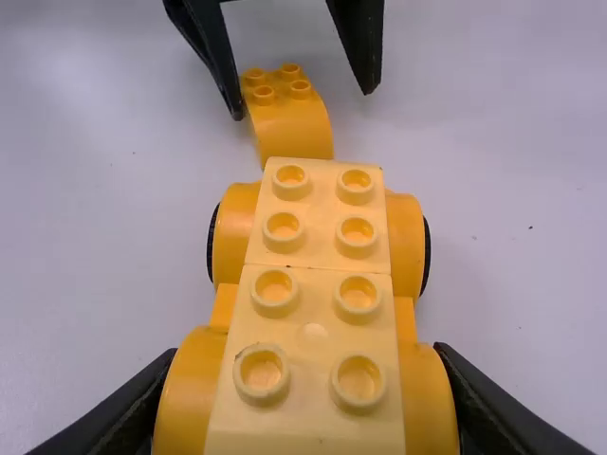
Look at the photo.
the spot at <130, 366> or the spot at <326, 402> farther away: the spot at <130, 366>
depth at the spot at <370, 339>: 6.8 cm
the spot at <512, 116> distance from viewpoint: 17.7 cm
